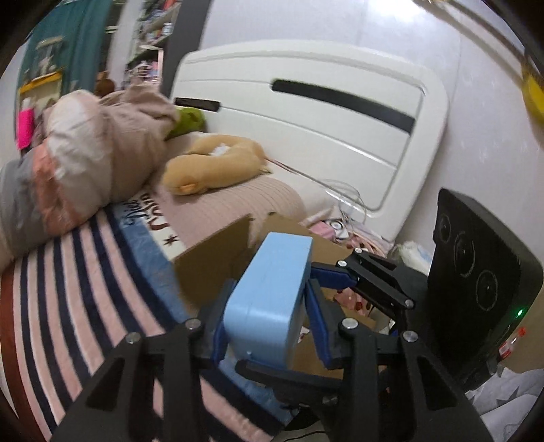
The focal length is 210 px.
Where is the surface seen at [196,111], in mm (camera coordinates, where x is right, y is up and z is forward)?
(-342, 542, 793)

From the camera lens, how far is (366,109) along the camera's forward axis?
1.641 ft

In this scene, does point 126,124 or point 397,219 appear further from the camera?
point 397,219

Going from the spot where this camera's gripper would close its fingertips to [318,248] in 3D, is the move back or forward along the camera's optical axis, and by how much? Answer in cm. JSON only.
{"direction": "forward", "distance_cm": 15.8}

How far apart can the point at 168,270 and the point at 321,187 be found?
475 mm

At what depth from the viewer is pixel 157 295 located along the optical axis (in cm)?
34.0

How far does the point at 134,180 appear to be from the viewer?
20.77 inches

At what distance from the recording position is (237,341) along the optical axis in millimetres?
82

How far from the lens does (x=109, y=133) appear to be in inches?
14.77

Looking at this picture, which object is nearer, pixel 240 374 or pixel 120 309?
pixel 240 374

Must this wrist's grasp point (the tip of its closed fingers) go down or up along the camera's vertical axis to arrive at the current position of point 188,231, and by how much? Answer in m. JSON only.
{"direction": "up", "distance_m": 0.032}

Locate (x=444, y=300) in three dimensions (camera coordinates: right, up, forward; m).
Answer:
(0.103, -0.042, 0.087)

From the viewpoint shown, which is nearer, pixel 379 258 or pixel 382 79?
pixel 379 258

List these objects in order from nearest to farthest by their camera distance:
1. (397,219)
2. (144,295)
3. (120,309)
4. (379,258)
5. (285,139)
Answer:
(379,258) < (120,309) < (144,295) < (397,219) < (285,139)

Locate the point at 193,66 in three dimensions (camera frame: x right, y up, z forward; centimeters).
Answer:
(-46.8, 98.2, 89.3)

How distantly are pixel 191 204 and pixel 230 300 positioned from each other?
0.447 metres

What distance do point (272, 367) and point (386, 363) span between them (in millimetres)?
53

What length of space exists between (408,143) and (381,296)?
1.763 feet

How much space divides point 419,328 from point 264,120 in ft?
2.638

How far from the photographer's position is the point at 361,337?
0.066 m

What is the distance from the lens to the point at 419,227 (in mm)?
562

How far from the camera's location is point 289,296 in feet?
0.282

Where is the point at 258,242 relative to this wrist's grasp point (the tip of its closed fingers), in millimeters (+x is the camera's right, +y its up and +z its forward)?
(-20, 16, 196)

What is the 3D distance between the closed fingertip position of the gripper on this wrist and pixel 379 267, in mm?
88

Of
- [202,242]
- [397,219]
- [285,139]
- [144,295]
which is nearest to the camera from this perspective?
[202,242]

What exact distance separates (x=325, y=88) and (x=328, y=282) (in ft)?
2.154

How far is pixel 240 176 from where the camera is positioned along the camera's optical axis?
552 mm
